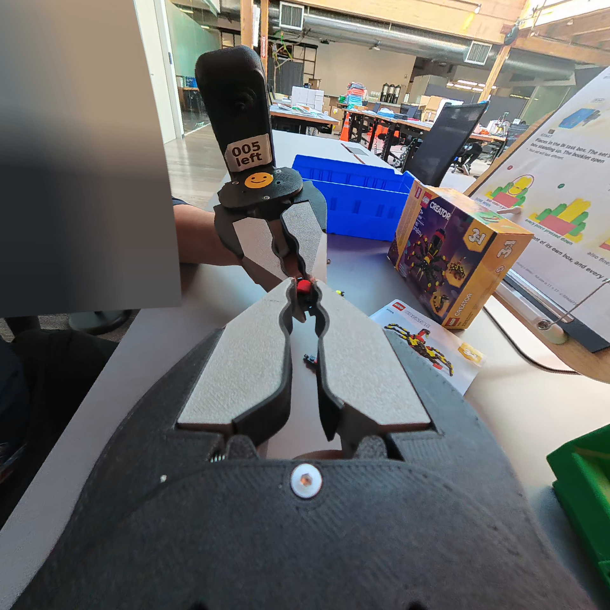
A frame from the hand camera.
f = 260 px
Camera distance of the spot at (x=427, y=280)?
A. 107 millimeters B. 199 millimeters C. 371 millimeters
C
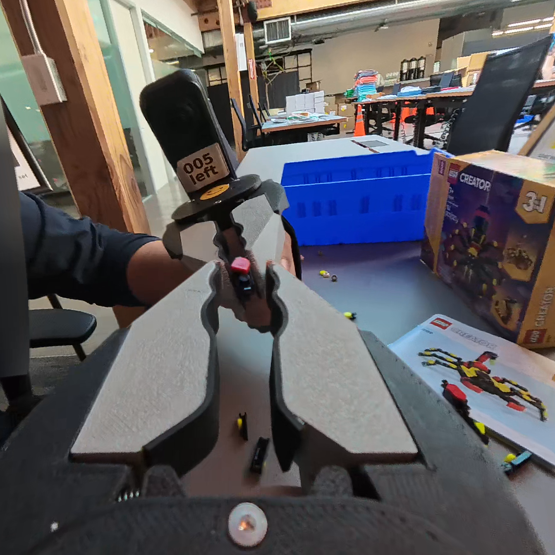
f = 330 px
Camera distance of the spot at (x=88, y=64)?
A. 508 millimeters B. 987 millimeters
B
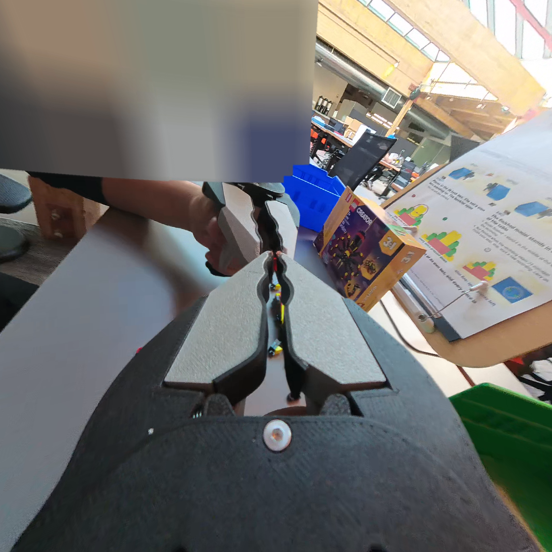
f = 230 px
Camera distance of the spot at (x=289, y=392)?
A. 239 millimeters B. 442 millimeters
A
